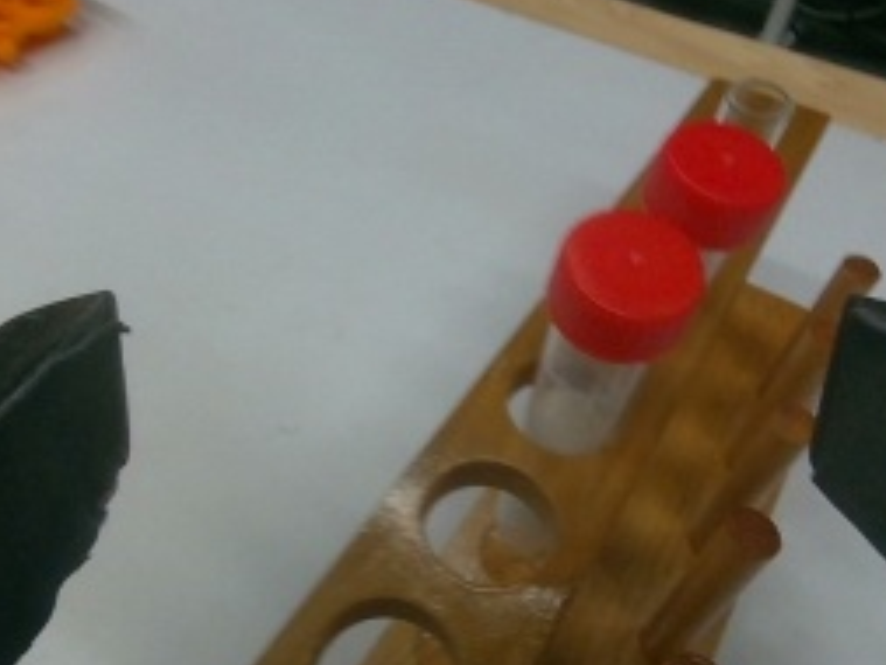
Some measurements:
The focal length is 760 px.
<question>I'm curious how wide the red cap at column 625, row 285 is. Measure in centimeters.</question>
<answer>1.9 cm.</answer>
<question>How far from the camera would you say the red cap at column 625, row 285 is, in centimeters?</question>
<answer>10.4 cm.</answer>
